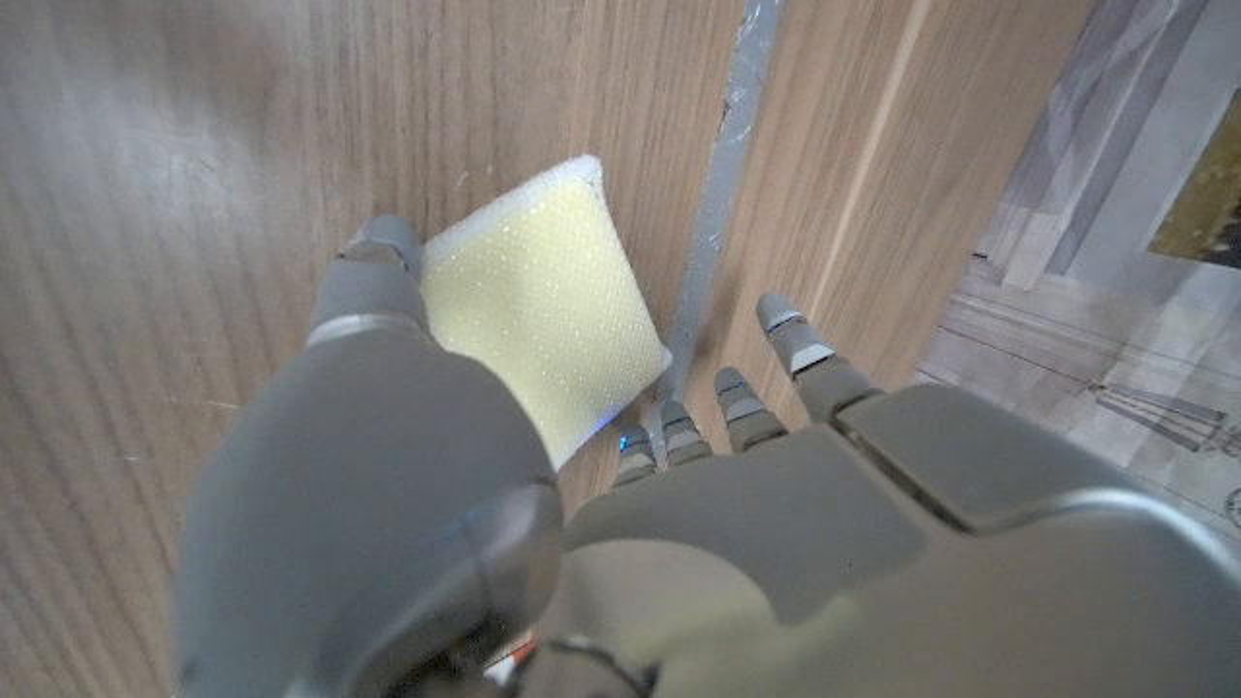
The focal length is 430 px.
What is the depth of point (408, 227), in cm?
13.7
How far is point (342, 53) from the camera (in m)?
0.117
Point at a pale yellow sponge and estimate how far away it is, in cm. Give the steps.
Location: (536, 307)
Edges: (488, 204), (617, 411)
Size in pixels = √((617 − 488)² + (411 − 204)²) = 244 px
Real size ≈ 9.7 cm
Depth = focal length × real size / size in pixels = 430 × 9.7 / 244 = 17.1 cm
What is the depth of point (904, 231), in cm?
27.5
